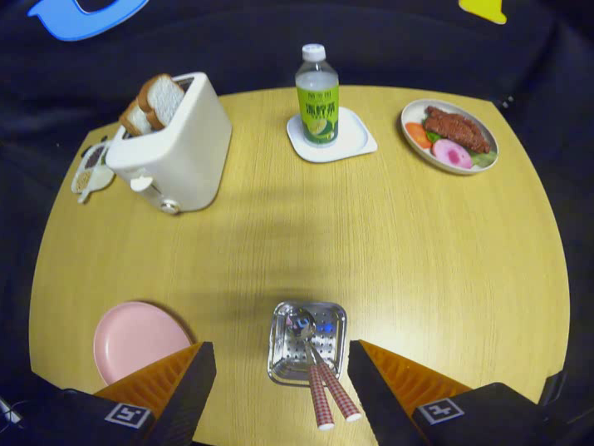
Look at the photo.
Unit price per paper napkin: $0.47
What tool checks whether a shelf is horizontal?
A spirit level.
Next: depth of the point at (x=379, y=67) minus depth of the point at (x=125, y=387). No need to be exact.
46 centimetres.
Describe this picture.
A wooden table holds a toaster with bread, a bottled drink on a white dish, a plate of food, a pink plate and a metal tray with checkered-handled utensils, with gripper parts at the bottom edge.
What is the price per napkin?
$0.47
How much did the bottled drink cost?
The photo doesn't show the drink's price, so I can't tell.
How far does the point at (x=125, y=387) sit from the point at (x=343, y=163)? No need to be exact.
44 centimetres.
Does the table @ (x=425, y=266) or the point at (x=68, y=153) sit farther from the camera?
The point at (x=68, y=153).
Estimate how far the point at (x=220, y=285) lies from the table @ (x=425, y=266) in the physical scene. No need to be exact.
29 centimetres.
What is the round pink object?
It is a pink plate.
